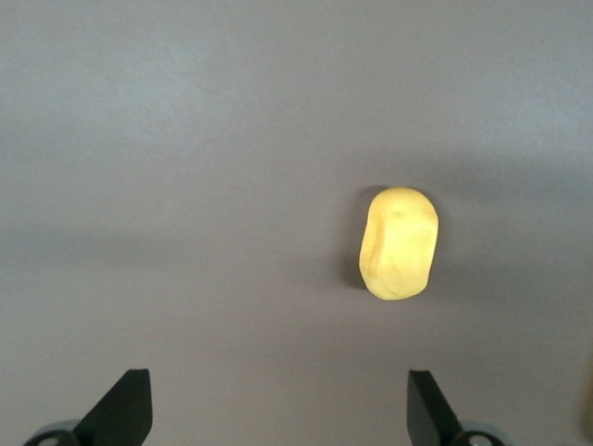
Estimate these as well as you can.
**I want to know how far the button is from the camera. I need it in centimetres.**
button not visible

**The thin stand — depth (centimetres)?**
not in frame

